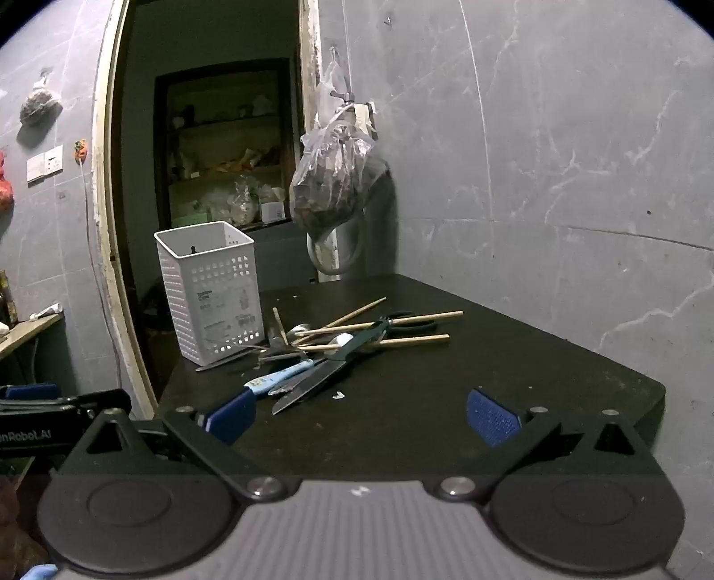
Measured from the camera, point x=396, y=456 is 0.214m away.
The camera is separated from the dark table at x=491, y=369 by 0.321m.
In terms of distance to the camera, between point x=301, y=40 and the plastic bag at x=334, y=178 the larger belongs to point x=301, y=40.
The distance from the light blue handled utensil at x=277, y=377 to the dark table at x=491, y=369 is 0.218m.
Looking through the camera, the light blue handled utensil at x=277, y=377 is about 0.320m away.
